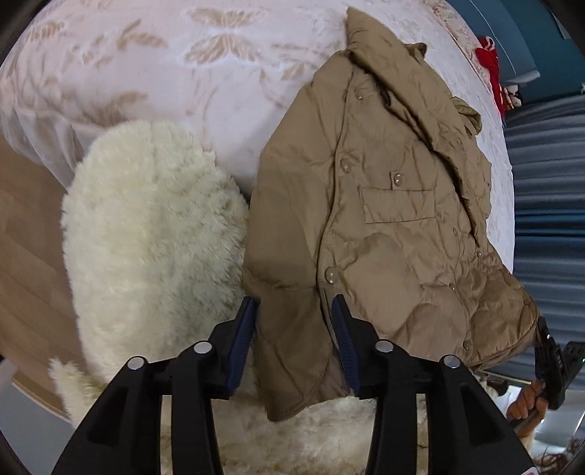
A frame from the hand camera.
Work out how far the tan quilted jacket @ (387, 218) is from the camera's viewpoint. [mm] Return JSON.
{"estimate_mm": 198}

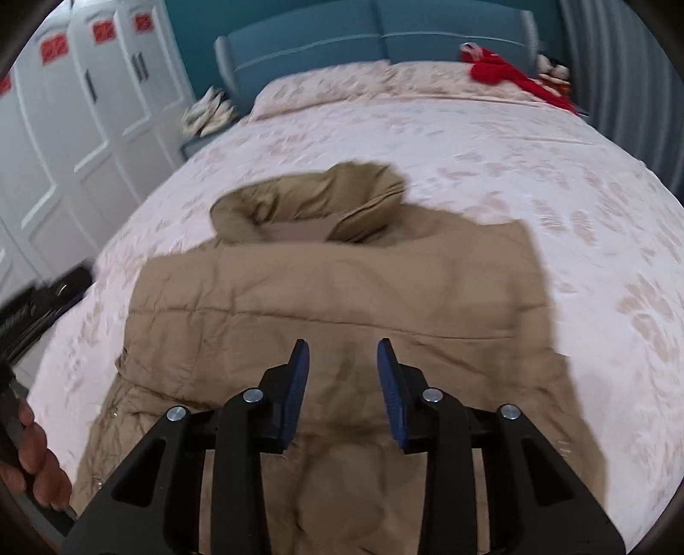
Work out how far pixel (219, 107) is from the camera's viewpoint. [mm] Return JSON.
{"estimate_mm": 1297}

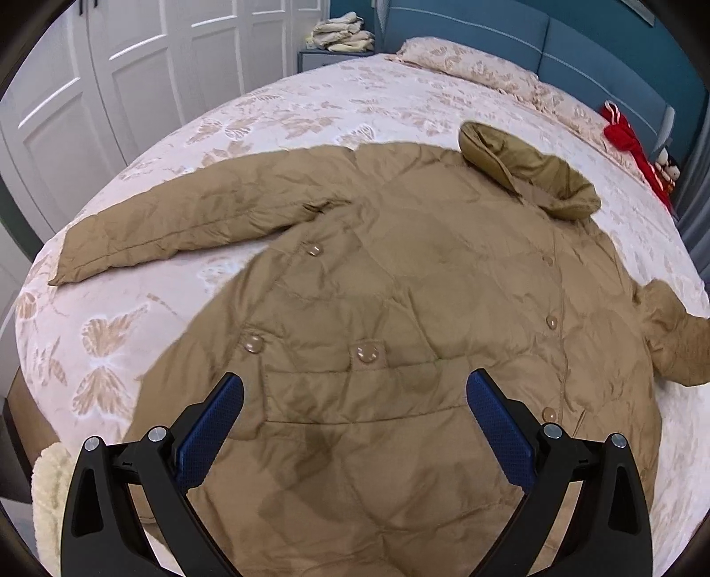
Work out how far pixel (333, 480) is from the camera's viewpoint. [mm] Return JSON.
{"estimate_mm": 137}

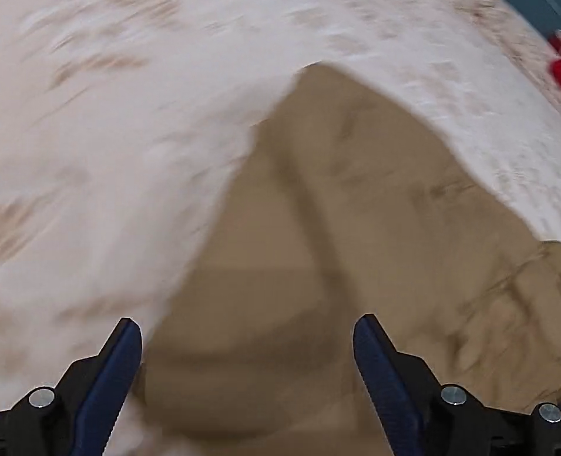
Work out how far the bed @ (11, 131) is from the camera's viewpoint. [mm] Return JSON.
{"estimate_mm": 168}

